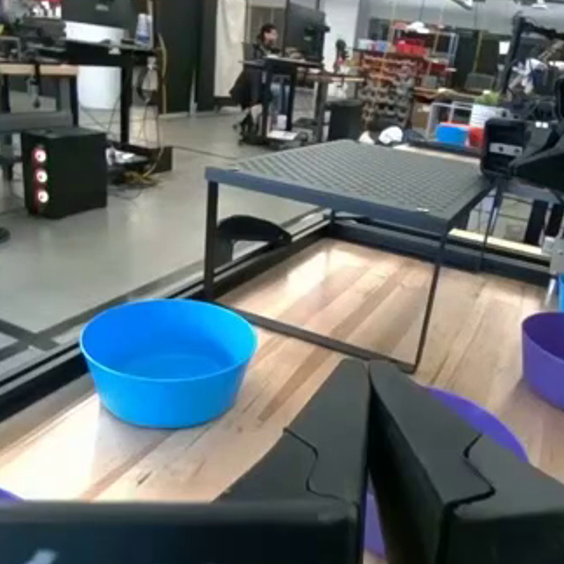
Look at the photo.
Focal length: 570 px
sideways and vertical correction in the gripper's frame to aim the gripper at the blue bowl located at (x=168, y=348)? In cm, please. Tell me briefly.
Go 12.8 centimeters left and 12.9 centimeters down.
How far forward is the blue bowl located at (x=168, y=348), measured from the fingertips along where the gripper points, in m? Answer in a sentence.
In the pointing direction, the distance still to close between the jaws and the blue bowl located at (x=168, y=348) is 0.295 meters.
